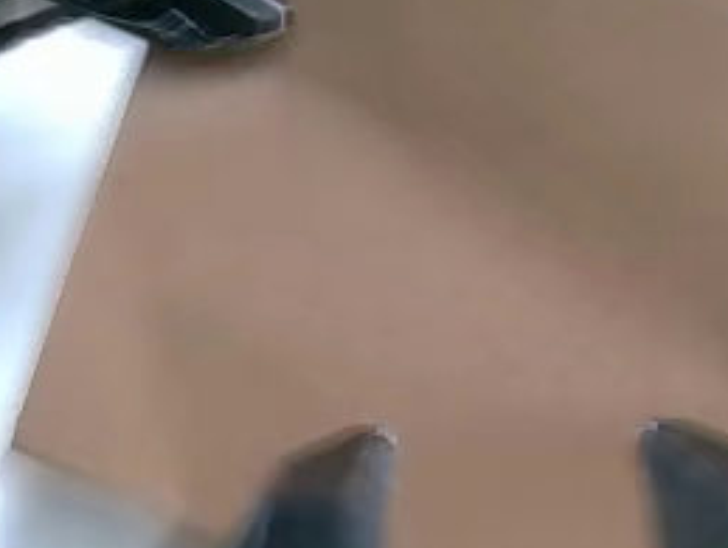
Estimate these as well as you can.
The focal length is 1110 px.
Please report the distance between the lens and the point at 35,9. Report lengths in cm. about 23.8 cm
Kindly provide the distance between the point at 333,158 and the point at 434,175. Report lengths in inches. about 0.8 in
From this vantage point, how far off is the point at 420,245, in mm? about 190 mm
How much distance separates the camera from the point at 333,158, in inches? about 7.8 in
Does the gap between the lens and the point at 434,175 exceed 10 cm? yes
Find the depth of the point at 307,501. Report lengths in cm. about 8.0 cm
